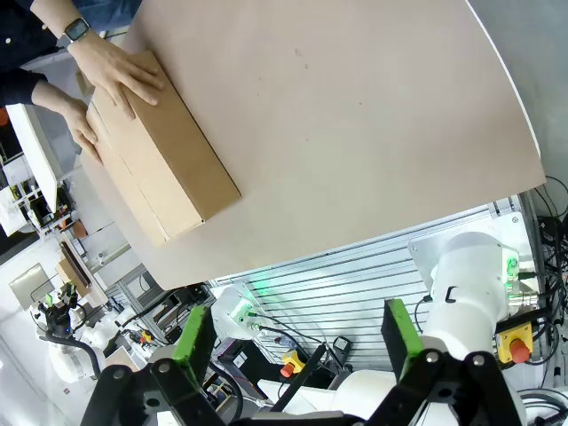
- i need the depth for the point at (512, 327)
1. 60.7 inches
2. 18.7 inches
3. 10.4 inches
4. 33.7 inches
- 2
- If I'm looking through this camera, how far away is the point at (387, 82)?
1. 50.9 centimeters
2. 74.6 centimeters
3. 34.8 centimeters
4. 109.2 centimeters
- 3
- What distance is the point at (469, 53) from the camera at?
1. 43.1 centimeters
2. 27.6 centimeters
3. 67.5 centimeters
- 2
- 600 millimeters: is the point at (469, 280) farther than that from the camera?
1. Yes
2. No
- 2
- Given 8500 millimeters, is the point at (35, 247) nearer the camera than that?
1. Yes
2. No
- 1
